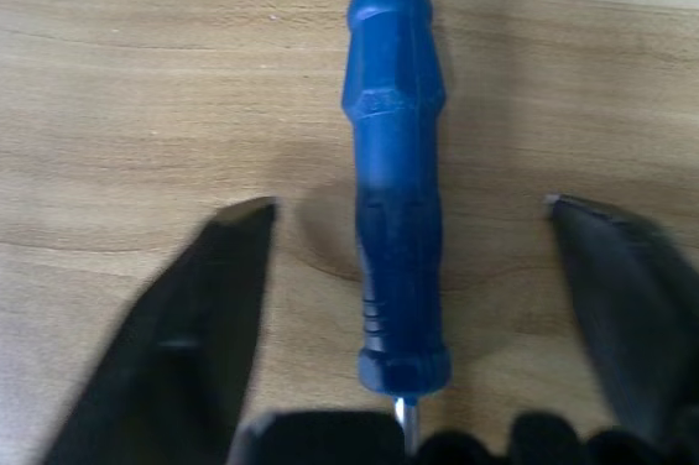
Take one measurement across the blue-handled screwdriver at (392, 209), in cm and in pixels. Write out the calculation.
Physical span ≈ 1.7 cm
Edge pixels: (356, 210), (440, 209)
Apparent span = sqrt((440 - 356)^2 + (210 - 209)^2) = 84 px
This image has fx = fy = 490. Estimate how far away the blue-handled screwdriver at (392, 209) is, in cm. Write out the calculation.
Distance from the camera = focal length * physical span / apparent span = 490 * 1.7 / 84 = 9.9 cm
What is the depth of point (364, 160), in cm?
10.0
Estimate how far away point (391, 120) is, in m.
0.099
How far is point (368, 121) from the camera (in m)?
0.101
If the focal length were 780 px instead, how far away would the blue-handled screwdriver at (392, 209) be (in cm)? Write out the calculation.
Distance from the camera = focal length * physical span / apparent span = 780 * 1.7 / 84 = 15.8 cm
